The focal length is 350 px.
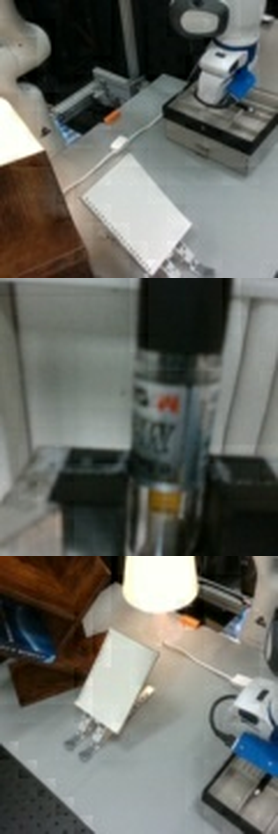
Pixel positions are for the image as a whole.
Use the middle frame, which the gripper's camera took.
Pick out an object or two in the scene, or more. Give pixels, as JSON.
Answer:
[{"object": "pen", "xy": [174, 411]}]

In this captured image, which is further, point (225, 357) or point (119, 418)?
point (119, 418)

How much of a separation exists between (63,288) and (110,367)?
1.01 inches

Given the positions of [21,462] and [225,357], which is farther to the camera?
[21,462]

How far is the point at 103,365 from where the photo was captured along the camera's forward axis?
0.111 meters

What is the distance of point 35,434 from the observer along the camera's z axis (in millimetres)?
125

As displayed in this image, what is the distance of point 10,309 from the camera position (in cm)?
10.3

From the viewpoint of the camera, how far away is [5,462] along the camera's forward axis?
0.118m

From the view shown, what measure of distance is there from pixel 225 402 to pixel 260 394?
10mm

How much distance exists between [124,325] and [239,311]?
0.034m

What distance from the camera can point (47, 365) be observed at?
0.113 metres

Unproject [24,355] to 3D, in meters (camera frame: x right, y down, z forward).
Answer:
(-0.040, -0.023, 0.111)

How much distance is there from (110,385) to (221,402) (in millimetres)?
36

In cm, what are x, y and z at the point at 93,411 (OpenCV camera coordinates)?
(-1.9, -0.6, 11.9)

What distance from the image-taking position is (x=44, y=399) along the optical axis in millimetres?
118

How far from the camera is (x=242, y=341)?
0.096 meters

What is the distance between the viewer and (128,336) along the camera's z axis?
0.348ft

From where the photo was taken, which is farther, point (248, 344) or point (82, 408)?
point (82, 408)
